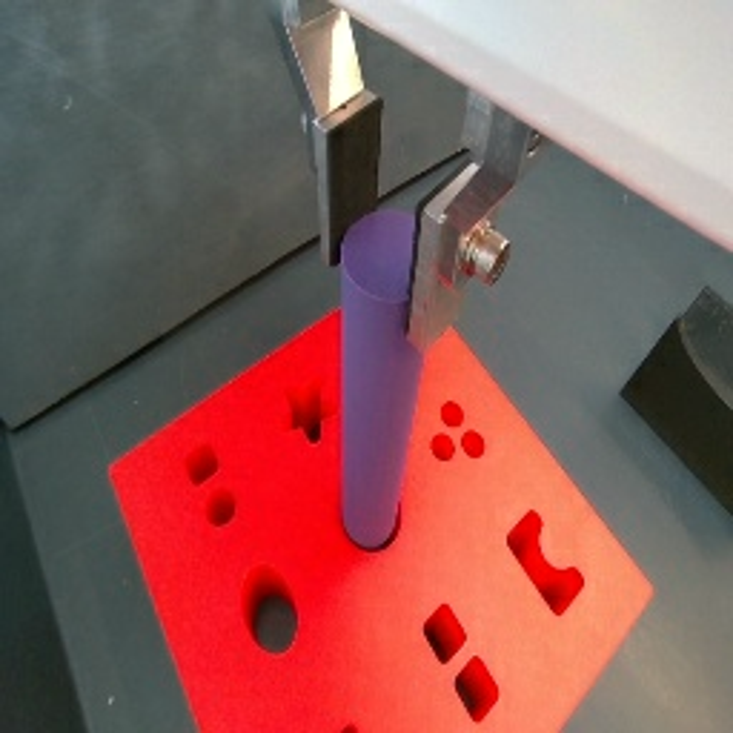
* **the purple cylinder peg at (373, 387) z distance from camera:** 0.162m
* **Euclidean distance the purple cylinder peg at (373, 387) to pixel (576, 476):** 0.240m
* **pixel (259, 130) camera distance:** 0.379m
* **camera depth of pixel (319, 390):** 0.308m
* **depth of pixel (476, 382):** 0.305m
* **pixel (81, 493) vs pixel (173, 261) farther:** pixel (173, 261)
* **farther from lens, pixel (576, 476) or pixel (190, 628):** pixel (576, 476)
